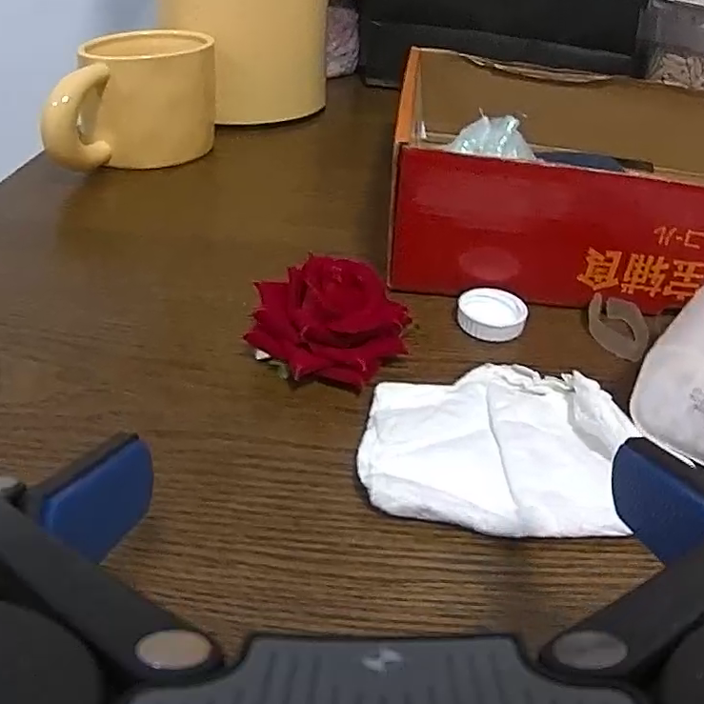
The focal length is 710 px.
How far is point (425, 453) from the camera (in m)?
0.223
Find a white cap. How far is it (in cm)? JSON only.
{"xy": [491, 316], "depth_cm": 30.1}
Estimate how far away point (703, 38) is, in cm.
61.0
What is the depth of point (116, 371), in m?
0.263
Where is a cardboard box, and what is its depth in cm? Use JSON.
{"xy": [554, 234], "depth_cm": 30.6}
